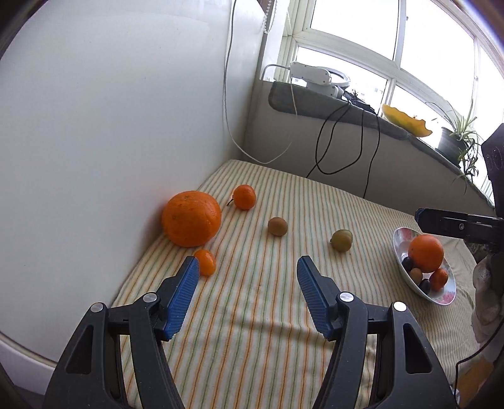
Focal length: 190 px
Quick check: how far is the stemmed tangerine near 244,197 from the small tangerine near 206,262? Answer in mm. I get 121 mm.
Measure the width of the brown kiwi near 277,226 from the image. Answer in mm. Somewhere near 27 mm.
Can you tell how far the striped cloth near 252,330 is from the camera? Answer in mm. Somewhere near 150 mm.
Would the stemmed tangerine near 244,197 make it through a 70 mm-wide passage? yes
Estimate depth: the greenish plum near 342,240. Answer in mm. It's 246 mm away.
